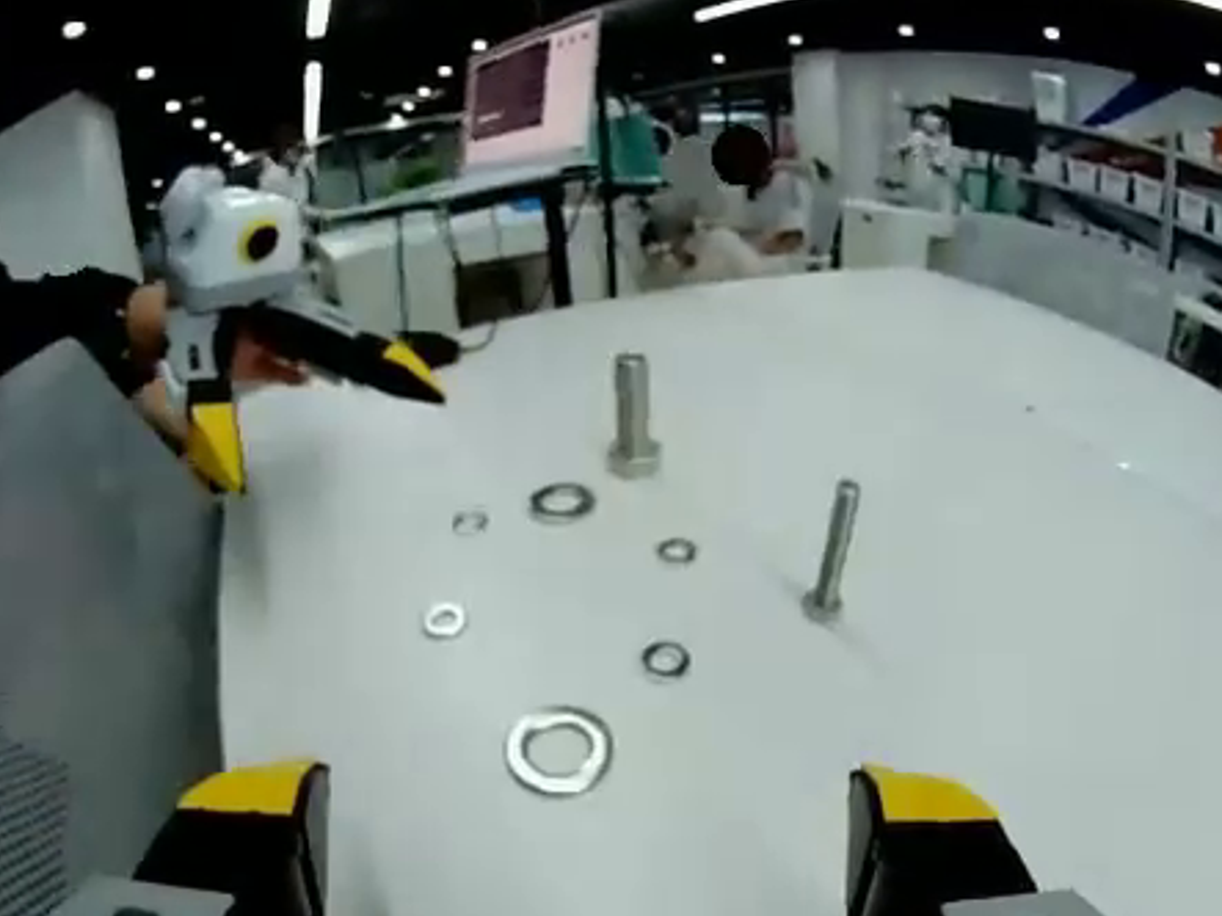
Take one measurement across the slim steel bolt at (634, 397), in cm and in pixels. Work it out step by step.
Physical size: about 6.7 cm
Edge pixels: (634, 354), (634, 475)
Apparent size = 475 - 354 = 121 px
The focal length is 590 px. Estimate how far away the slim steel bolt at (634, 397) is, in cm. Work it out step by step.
Distance = focal length * physical size / apparent size = 590 * 6.7 / 121 = 32.7 cm
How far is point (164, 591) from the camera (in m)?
0.258
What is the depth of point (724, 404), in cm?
40.2
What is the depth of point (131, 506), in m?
0.262
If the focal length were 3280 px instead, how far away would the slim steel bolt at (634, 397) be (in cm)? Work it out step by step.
Distance = focal length * physical size / apparent size = 3280 * 6.7 / 121 = 181.6 cm
